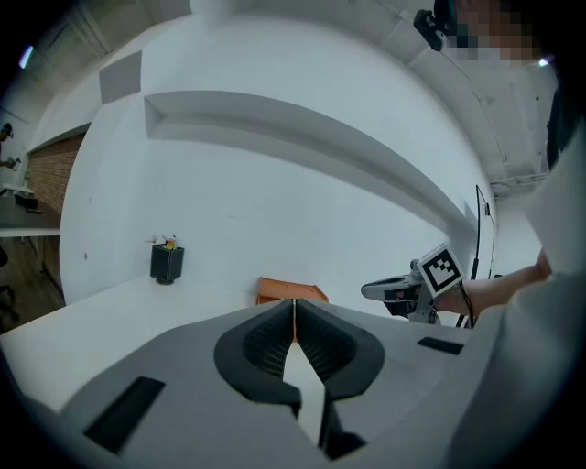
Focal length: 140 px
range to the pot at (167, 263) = 15.3 inches
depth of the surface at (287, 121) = 19.8 inches
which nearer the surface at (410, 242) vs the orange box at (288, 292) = The orange box at (288, 292)
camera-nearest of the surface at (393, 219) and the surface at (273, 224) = The surface at (273, 224)
